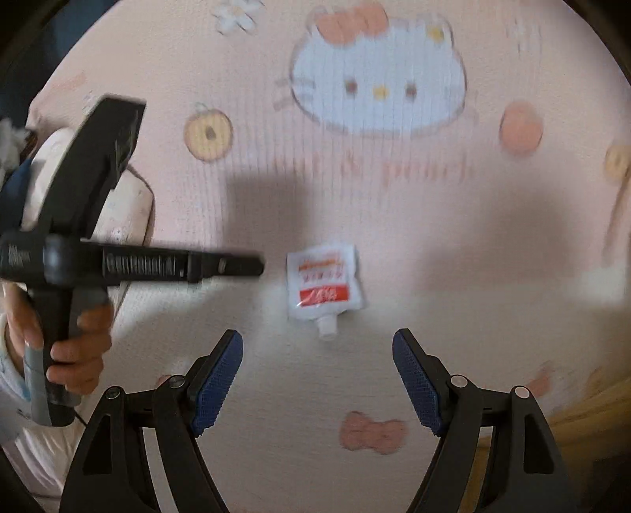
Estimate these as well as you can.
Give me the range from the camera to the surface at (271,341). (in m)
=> Maybe 0.217 m.
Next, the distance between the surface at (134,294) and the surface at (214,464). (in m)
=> Around 0.235 m, point to point.
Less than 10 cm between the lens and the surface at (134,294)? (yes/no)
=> no
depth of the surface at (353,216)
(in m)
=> It's 0.241 m away.
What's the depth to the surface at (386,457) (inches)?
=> Around 5.8 in.
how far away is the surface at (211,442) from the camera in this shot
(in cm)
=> About 16.3 cm.
